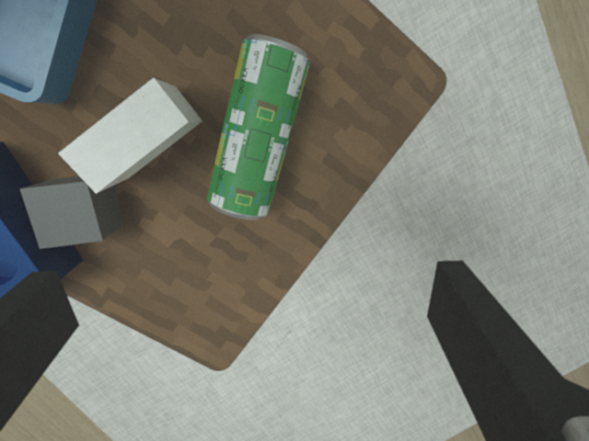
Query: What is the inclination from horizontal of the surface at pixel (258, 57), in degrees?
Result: 27
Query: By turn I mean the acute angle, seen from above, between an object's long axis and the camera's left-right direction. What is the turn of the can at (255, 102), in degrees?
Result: 74
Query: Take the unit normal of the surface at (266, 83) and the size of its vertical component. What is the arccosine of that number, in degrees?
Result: 5
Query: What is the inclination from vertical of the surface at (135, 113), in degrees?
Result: 90
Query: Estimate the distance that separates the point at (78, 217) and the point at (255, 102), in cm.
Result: 16.0
